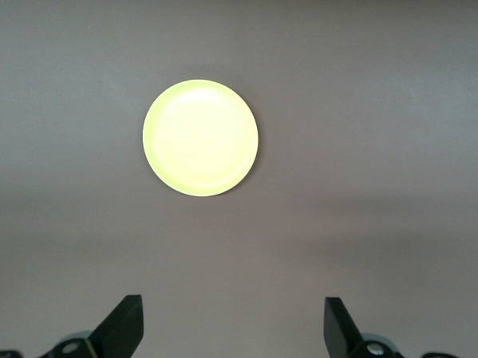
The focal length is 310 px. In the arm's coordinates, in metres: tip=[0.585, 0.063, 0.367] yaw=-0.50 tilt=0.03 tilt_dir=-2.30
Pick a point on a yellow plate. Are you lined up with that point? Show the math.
Yellow plate: at (201, 139)
Spot straight below the gripper: (250, 195)
Offset right in the image ≈ -0.079 m
Offset up in the image ≈ 0.094 m
Image right, in the arm's axes = (cos(yaw), sin(yaw)) = (cos(-0.50), sin(-0.50)) = (0.878, -0.479)
Image up, in the arm's axes = (-sin(yaw), cos(yaw)) = (0.479, 0.878)
Move = offset right * image right + offset up * image up = -0.079 * (0.878, -0.479) + 0.094 * (0.479, 0.878) = (-0.024, 0.120) m
Goal = tip + move = (0.585, 0.063) + (-0.024, 0.120) = (0.561, 0.183) m
Length of the move = sqrt((-0.024)^2 + 0.120^2) = 0.122 m
Lined up (within 0.02 m)? 0.122 >= 0.02, so no
